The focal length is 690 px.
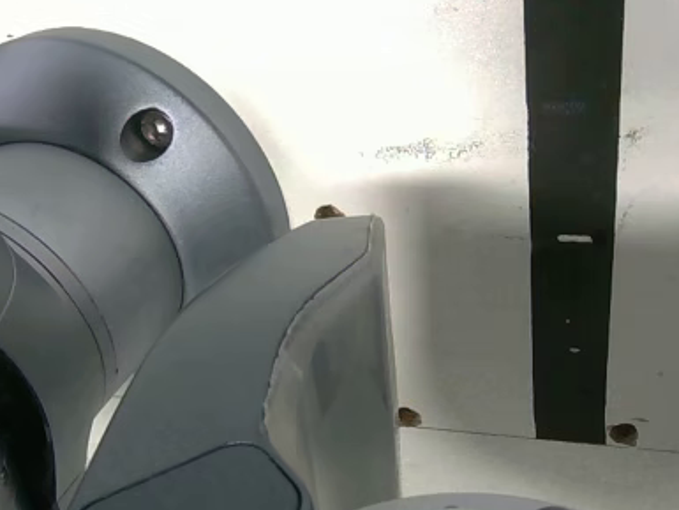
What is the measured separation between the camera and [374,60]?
0.524 ft

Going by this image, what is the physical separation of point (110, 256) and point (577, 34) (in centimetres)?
11.2

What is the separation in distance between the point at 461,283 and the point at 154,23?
0.101 m

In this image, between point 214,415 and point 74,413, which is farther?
point 74,413

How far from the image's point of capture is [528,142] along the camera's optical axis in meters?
0.158

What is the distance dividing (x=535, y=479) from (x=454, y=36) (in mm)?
137

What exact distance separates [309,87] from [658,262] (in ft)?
0.310

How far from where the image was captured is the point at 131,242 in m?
0.162

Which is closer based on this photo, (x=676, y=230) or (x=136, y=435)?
(x=136, y=435)

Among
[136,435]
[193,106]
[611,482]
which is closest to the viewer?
[136,435]

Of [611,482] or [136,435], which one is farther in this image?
[611,482]

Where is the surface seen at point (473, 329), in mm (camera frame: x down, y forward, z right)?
(21, 189, 37)

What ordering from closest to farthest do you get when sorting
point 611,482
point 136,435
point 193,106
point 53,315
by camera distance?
point 136,435
point 53,315
point 193,106
point 611,482

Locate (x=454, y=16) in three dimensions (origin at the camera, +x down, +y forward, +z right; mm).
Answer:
(-51, 150, 25)

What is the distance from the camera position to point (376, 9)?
0.154 metres

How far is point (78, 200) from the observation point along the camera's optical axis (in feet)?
0.516

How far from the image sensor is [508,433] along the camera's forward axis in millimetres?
205

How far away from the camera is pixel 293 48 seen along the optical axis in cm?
16.4

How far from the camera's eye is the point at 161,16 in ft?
0.559

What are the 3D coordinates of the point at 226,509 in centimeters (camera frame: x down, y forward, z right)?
(2.5, 6.7, -1.1)

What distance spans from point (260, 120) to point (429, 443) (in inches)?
4.45

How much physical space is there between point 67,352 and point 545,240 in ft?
0.368

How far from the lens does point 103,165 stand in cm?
16.8
